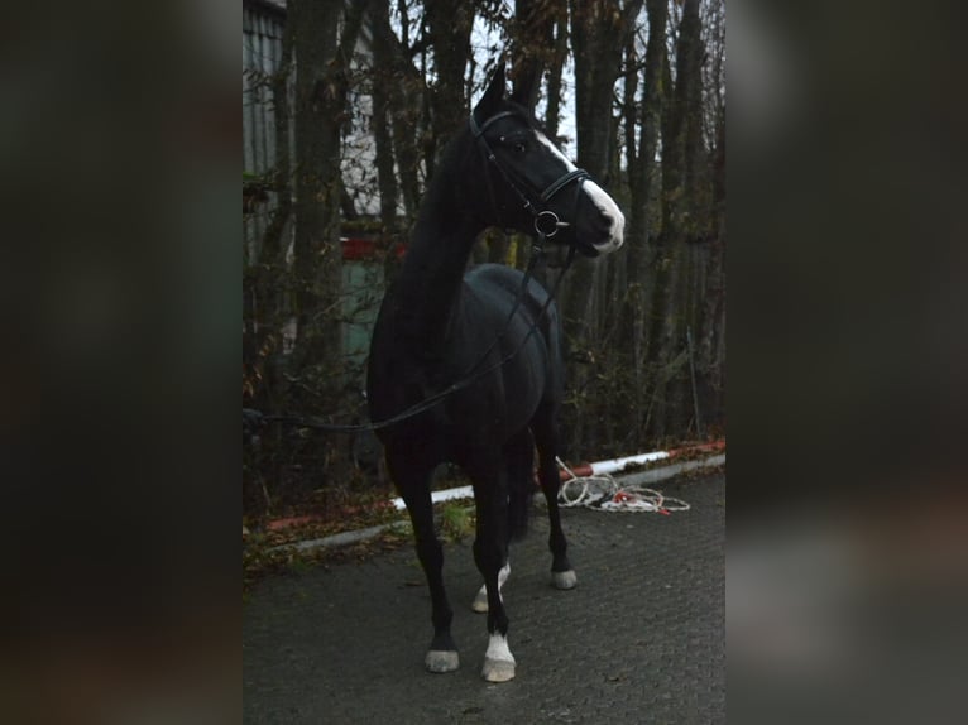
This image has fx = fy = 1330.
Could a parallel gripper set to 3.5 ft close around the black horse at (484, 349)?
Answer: yes
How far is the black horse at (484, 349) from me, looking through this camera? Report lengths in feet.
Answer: 15.0 ft
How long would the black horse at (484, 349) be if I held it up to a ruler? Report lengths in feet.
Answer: 6.6 ft
